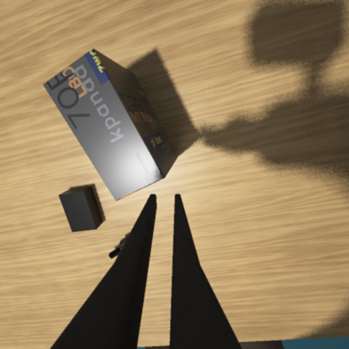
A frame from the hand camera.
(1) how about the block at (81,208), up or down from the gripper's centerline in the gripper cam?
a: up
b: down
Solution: b
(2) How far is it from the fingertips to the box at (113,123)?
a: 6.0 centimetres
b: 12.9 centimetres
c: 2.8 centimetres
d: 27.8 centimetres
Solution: a
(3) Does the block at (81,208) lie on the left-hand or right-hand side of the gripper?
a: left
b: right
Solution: a
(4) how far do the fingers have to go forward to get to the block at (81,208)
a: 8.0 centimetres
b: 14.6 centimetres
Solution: a
